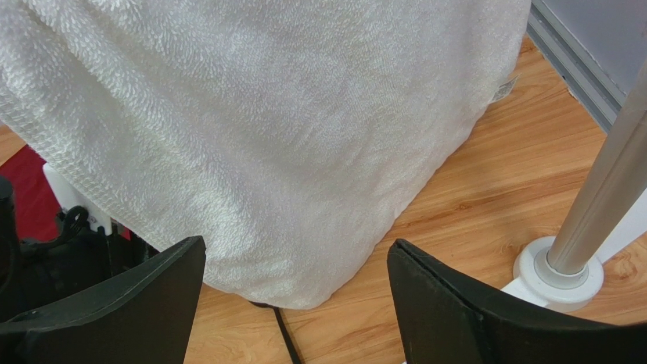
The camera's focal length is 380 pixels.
- So how far away from us is the spoon handle at pixel column 294, row 361 in this picture in centimetres? Reply in plain English.
- The distance between the lens and the spoon handle at pixel column 294, row 361 is 35.0 cm.
- How far is the hanging white towel at pixel column 261, row 125 laterally from where the fingertips are in centimetres? Reply in plain English.
- Measured left/right from the fingertips, the hanging white towel at pixel column 261, row 125 sits 1.6 cm left.
